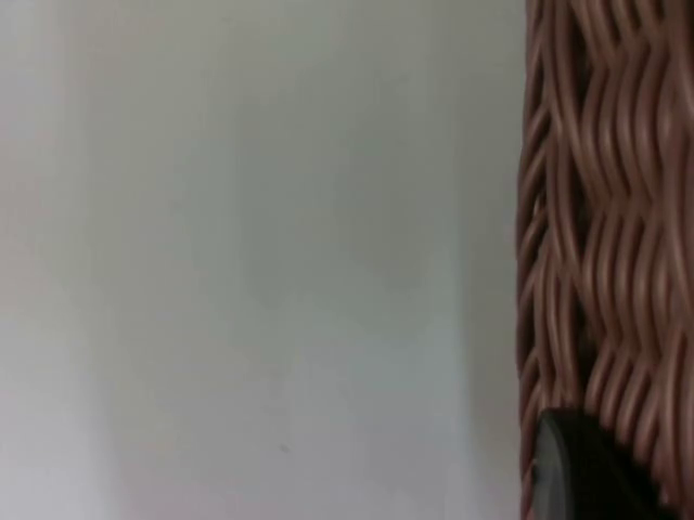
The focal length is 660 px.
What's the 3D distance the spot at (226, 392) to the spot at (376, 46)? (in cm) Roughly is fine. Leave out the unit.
12

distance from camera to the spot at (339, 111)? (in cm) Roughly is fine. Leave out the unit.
22

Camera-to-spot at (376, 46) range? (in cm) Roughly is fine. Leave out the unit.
22

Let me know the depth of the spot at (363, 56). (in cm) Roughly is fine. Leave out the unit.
22

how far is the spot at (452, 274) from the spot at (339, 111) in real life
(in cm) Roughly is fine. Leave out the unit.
7

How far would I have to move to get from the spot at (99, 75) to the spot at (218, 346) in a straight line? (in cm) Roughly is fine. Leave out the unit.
9

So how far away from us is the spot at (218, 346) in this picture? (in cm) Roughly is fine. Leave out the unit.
21

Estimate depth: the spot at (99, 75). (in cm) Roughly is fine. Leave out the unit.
19

